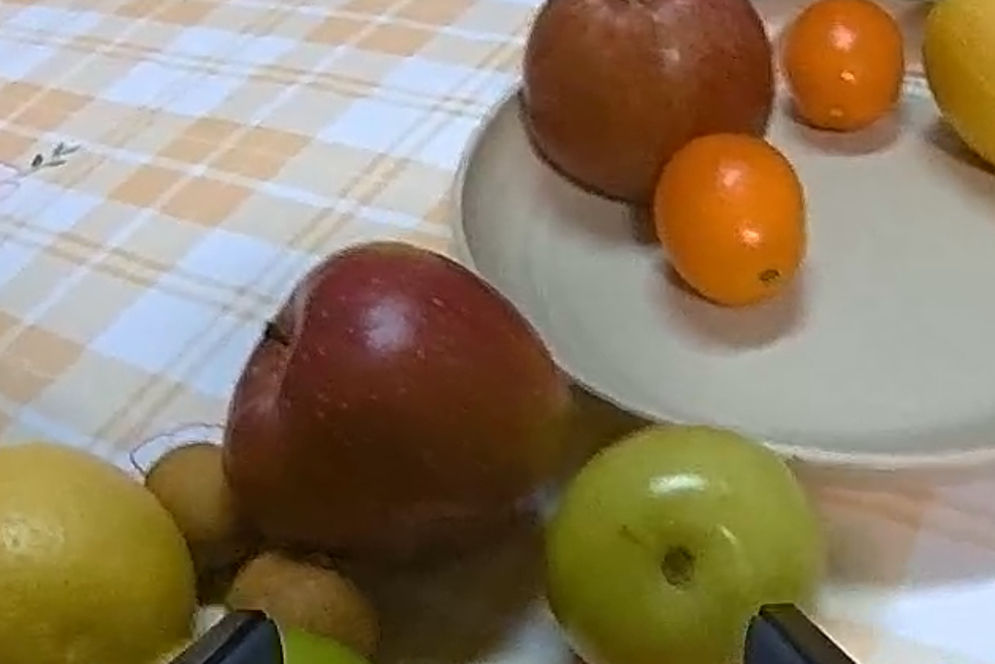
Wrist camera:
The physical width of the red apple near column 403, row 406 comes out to 6.2 cm.
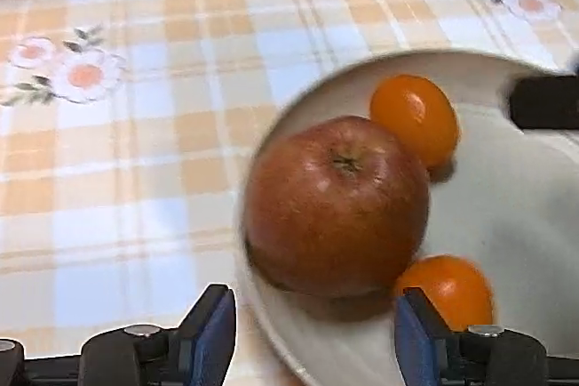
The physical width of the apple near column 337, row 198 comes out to 6.3 cm.
